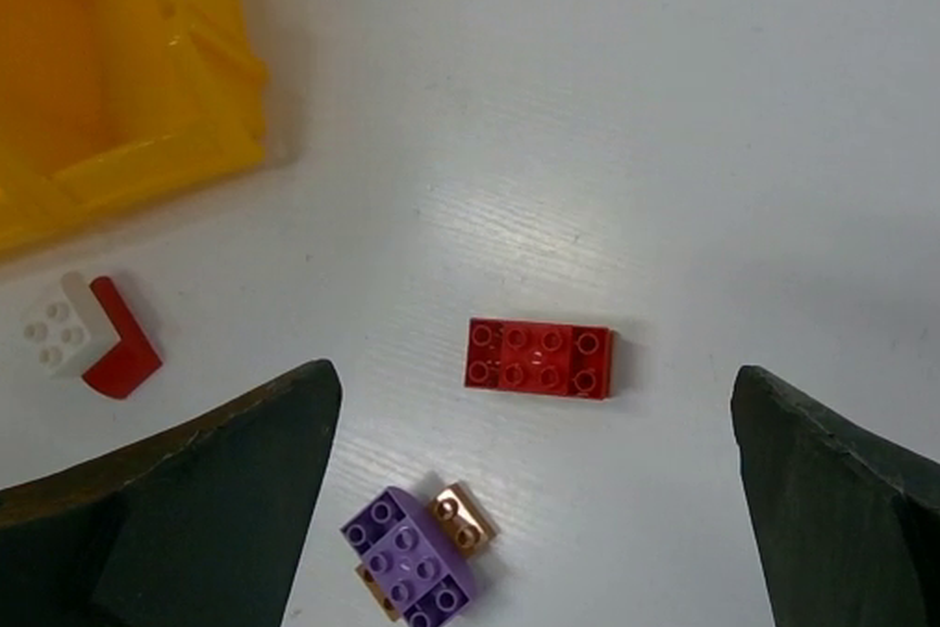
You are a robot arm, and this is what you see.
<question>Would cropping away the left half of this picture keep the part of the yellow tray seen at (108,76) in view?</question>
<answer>No.</answer>
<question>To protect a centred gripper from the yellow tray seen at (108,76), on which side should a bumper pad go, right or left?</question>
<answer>Left.</answer>
